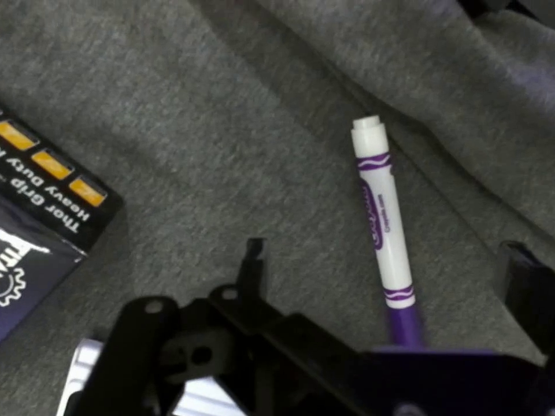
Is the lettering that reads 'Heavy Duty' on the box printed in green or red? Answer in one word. White
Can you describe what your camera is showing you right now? I'm looking down at a wrinkled grey cloth with a white and purple marker lying on it. A dark box with orange patches and white lettering is at the left edge, and part of a white object shows near the bottom left. Black gripper parts cover much of the bottom of the view.
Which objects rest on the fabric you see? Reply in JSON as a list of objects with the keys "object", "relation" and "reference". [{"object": "marker", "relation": "on", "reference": "grey cloth"}, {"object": "dark printed box", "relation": "on", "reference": "grey cloth"}, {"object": "white object", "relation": "on", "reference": "grey cloth"}]
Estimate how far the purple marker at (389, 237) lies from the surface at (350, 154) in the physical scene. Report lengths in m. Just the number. 0.044
